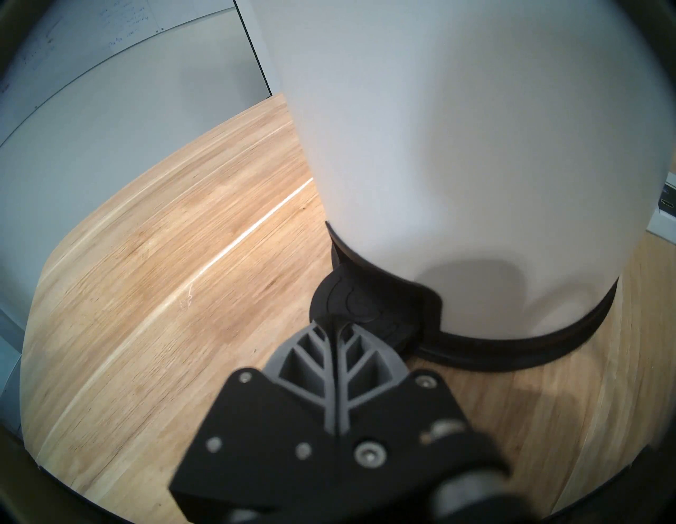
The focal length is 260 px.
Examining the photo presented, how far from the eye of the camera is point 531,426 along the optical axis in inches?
3.38

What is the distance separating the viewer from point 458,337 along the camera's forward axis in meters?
0.103

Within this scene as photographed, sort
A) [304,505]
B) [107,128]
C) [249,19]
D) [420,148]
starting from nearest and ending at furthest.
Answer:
1. [304,505]
2. [420,148]
3. [107,128]
4. [249,19]

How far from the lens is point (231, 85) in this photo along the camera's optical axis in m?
1.704

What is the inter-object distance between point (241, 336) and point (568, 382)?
0.174 metres

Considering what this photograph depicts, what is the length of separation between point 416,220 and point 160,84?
1994 millimetres

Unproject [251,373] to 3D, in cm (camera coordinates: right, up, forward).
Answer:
(-2.6, -3.7, 7.7)

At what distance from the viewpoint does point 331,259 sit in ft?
0.581

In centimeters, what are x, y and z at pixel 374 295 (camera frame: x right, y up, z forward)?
(1.8, -1.8, 11.6)

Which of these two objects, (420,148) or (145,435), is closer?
(420,148)

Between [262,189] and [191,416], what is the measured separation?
0.230 metres

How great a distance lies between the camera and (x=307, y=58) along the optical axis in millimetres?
65

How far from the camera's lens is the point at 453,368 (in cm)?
11.2

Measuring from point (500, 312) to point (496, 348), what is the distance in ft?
0.071

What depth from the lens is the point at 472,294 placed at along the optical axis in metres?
0.087

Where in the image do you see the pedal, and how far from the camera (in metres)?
(351, 311), 0.116 metres

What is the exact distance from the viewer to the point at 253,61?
5.718ft

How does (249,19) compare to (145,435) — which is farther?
(249,19)
